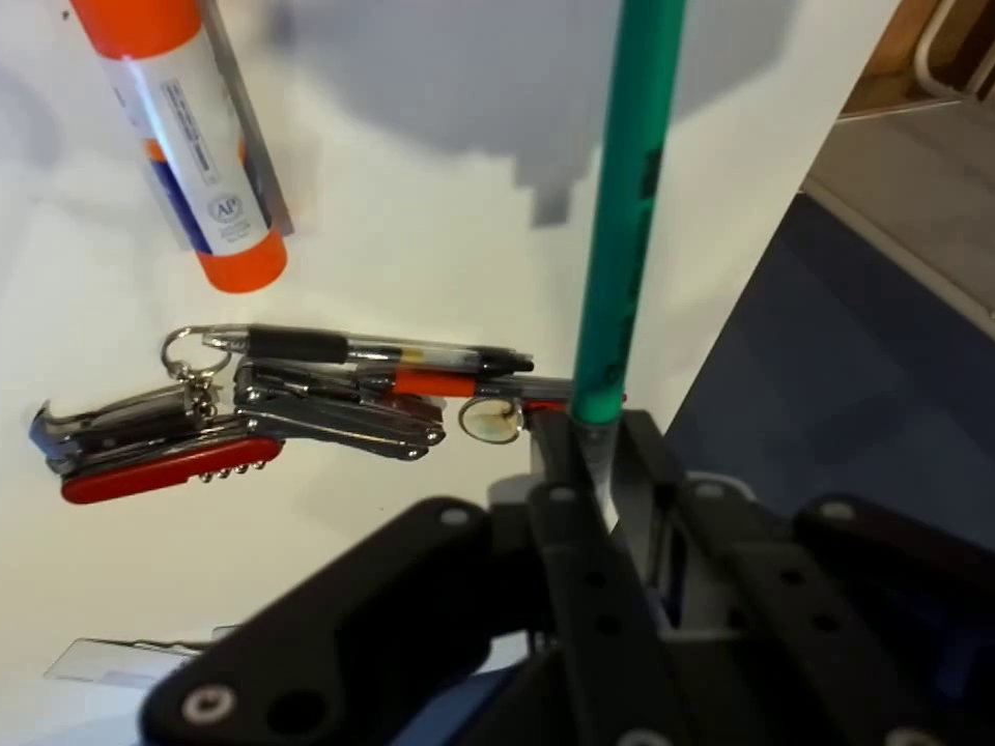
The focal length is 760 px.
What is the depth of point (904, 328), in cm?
90.2
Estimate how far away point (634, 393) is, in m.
0.384
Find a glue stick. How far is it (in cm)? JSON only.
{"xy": [147, 34], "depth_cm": 17.4}
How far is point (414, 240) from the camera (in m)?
0.274
